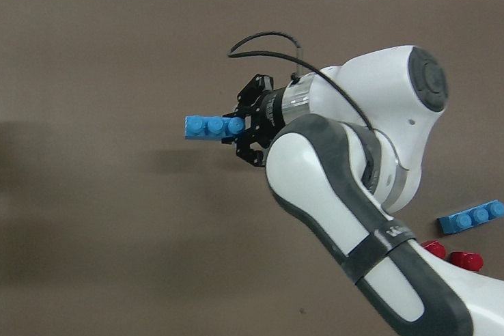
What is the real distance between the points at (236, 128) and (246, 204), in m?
0.183
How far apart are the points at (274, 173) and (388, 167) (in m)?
0.118
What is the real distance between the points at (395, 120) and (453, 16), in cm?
56.3
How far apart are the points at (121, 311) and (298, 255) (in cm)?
33.3
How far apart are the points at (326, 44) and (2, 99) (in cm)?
62.0
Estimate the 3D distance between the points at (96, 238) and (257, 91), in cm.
39.5
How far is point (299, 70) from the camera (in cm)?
88.5
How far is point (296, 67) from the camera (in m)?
0.886
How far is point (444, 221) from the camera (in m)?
0.832
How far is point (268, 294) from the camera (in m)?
0.839
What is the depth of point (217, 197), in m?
0.854
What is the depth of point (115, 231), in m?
0.850
